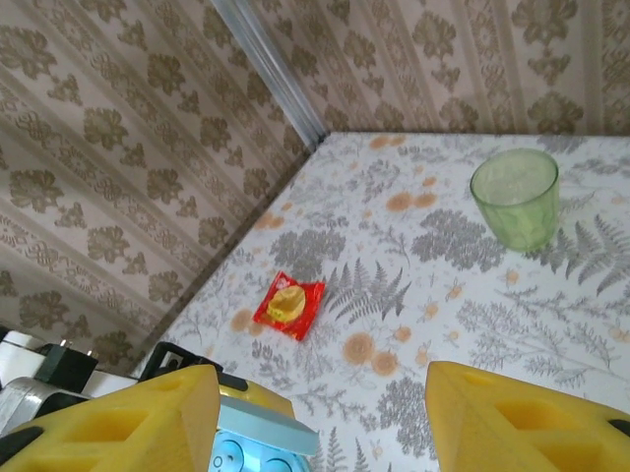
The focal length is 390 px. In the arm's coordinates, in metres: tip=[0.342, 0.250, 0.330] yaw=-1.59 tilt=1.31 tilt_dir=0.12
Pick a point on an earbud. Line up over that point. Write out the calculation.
Earbud: at (226, 447)
Spot straight below the gripper: below the picture
Offset right in the picture ≈ -0.077 m
Offset up in the picture ≈ 0.016 m
Picture right, in the arm's axes = (cos(yaw), sin(yaw)) = (cos(-1.59), sin(-1.59)) = (-0.019, -1.000)
Picture up, in the arm's axes = (-sin(yaw), cos(yaw)) = (1.000, -0.019)
Move = offset right * picture right + offset up * picture up = -0.077 * (-0.019, -1.000) + 0.016 * (1.000, -0.019) = (0.017, 0.077) m
Target = tip + move = (0.342, 0.250) + (0.017, 0.077) = (0.359, 0.327) m
Distance to move = sqrt(0.017^2 + 0.077^2) = 0.079 m
Lined up to begin with (within 0.02 m)? 0.079 >= 0.02, so no
